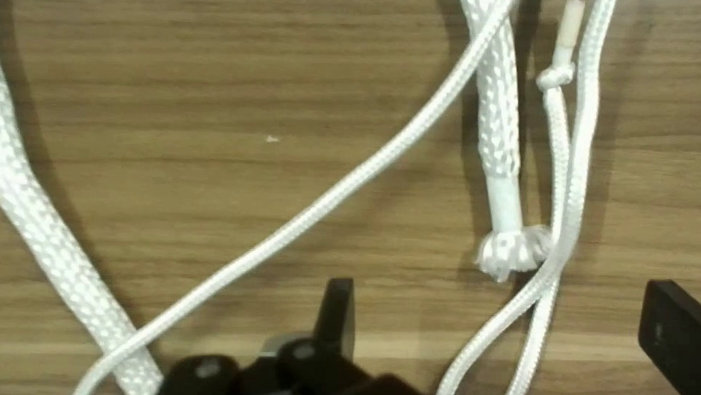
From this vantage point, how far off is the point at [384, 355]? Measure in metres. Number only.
0.211
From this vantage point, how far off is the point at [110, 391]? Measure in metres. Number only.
0.219
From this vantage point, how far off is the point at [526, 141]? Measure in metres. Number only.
0.194
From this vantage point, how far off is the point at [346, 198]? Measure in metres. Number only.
0.200
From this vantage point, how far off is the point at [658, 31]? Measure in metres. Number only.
0.188
